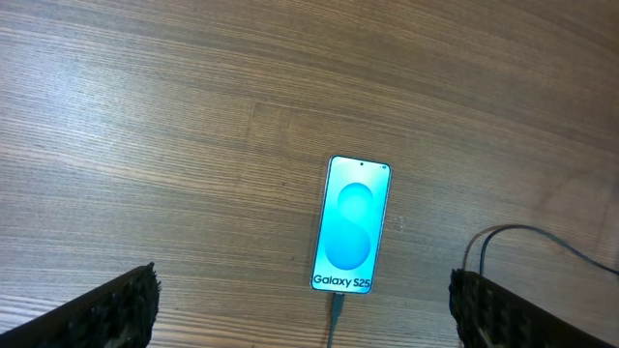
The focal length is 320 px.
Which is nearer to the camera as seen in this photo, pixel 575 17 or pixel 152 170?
pixel 152 170

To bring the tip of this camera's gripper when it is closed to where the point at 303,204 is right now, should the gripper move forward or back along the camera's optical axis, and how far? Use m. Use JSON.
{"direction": "forward", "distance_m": 0.241}

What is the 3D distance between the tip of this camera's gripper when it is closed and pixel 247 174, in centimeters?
24.0

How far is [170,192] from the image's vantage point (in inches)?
12.16

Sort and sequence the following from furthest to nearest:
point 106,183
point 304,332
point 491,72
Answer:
point 491,72
point 304,332
point 106,183

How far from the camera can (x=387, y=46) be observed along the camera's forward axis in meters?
0.350

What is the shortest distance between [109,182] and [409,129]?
1.040 ft

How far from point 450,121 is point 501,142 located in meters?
0.076

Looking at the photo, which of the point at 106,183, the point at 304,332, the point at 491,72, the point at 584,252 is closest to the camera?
the point at 106,183

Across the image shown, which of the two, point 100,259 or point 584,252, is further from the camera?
point 584,252

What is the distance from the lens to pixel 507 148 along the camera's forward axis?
1.269ft

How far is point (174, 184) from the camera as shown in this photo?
30.9 cm

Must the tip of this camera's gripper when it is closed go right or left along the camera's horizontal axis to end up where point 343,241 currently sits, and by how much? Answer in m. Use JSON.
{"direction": "right", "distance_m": 0.037}

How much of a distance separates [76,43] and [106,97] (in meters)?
0.054

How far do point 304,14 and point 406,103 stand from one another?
149 millimetres

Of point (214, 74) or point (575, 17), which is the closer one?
point (214, 74)

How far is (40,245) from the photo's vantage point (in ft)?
0.942

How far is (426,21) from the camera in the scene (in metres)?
0.359

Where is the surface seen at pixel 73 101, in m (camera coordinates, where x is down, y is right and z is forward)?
(-0.069, -0.221, 0.289)

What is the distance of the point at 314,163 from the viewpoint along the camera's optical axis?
0.338 metres

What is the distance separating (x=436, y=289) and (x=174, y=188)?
0.317 m

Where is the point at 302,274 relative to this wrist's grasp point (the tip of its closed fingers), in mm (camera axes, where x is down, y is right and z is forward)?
(73, -8, 243)

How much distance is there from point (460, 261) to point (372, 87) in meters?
0.234

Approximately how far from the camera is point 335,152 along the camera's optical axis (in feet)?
1.121

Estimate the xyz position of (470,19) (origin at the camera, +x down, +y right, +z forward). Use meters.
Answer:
(-0.185, 0.191, 0.370)

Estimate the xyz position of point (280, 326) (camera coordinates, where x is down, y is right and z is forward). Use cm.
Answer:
(16.3, -3.3, 33.6)

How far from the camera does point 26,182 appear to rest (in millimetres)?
283
